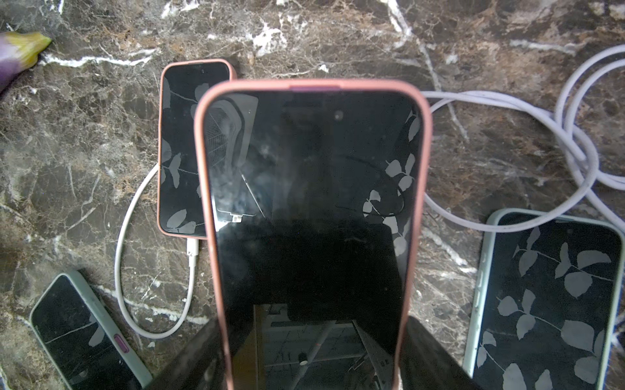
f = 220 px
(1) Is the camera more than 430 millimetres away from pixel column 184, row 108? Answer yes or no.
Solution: no
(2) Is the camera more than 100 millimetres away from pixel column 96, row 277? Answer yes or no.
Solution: yes
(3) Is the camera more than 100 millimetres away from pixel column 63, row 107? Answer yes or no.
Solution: yes
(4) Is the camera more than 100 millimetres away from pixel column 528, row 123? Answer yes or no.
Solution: yes
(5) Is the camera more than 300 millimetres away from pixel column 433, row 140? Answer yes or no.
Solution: no
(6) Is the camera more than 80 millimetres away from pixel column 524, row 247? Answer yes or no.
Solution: yes
